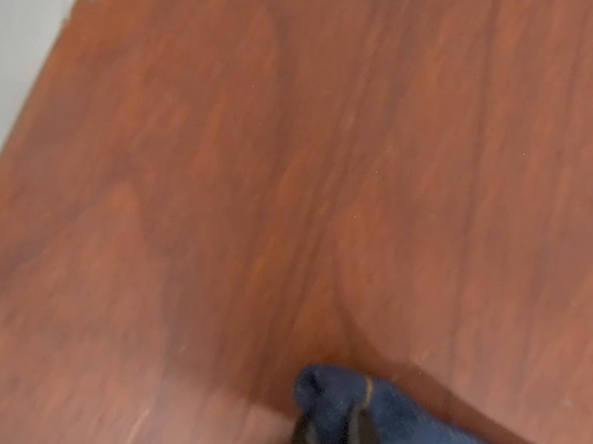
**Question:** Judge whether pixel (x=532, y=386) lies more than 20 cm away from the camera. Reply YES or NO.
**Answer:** NO.

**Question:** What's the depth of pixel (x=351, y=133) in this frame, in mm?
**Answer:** Around 101 mm.

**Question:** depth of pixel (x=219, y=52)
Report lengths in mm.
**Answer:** Around 101 mm.

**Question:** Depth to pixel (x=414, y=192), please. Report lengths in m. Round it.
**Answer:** Around 0.10 m.

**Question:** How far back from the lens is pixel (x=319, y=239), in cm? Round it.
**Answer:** Around 10 cm.

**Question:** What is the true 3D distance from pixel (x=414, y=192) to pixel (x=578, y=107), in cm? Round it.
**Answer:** Around 4 cm.

